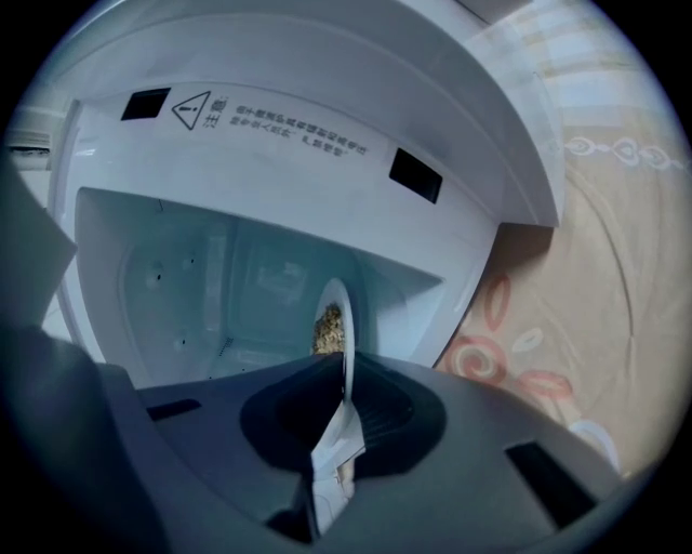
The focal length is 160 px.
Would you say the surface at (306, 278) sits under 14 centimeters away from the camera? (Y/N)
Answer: N
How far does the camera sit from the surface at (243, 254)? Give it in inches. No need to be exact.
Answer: 10 inches.
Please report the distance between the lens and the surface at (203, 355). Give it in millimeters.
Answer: Roughly 204 millimeters from the viewpoint.
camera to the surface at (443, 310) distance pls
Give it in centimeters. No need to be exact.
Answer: Estimated at 8 centimeters.
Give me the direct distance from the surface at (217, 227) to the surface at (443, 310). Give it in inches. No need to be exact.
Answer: Around 11 inches.
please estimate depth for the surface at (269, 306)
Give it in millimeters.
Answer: About 293 millimeters.
